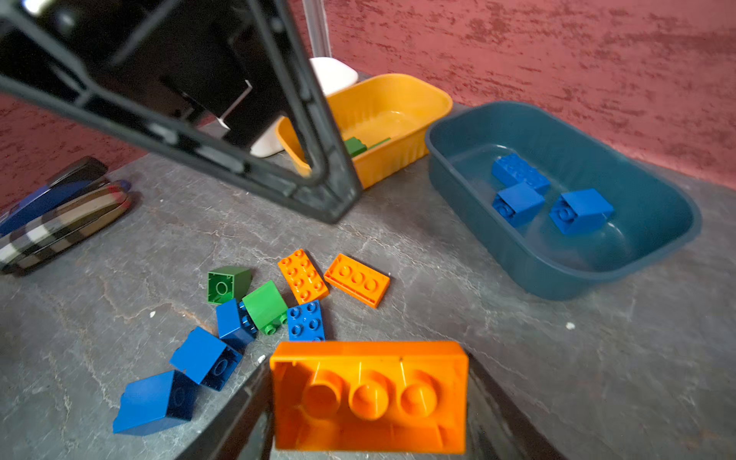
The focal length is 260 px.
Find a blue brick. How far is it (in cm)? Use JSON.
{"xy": [581, 211], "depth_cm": 26.8}
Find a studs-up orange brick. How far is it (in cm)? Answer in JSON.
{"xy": [366, 396], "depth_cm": 8.3}
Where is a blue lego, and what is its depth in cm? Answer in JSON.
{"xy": [157, 400], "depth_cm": 20.3}
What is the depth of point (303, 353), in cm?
8.4
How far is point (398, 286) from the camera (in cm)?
27.6
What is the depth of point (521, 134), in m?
0.36
